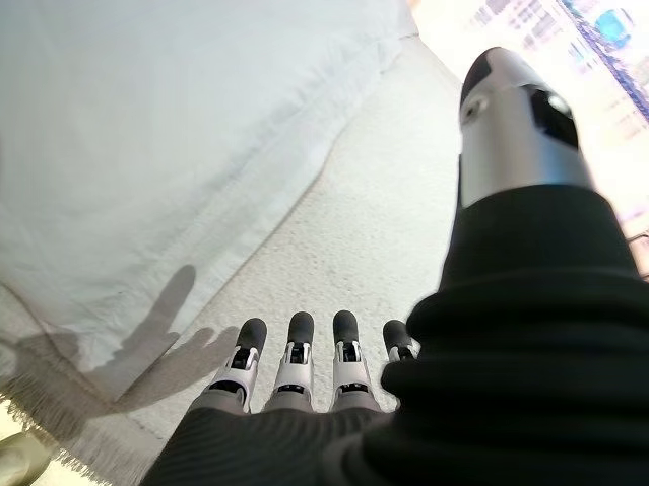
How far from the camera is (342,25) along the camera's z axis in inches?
14.02

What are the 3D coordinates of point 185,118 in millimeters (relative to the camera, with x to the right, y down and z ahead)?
(-100, -90, 225)

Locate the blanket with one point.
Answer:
[376,233]

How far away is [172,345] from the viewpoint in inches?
9.54

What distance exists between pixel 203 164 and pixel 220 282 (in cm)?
9.3

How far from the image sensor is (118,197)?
8.25 inches

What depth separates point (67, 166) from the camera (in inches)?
7.69

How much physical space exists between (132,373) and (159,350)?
0.079 ft

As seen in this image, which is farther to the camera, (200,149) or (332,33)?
(332,33)

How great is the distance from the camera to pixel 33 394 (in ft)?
0.75

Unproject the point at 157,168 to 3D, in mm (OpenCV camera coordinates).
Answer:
(-116, -52, 216)

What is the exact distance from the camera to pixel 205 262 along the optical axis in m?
0.25

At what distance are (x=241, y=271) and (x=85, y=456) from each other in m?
0.18

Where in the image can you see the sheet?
[151,132]

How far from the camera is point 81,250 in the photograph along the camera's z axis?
0.710 feet

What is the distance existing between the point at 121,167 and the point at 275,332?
164mm

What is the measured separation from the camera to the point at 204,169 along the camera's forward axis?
23.0 centimetres

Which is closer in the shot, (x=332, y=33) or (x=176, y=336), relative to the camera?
(x=176, y=336)
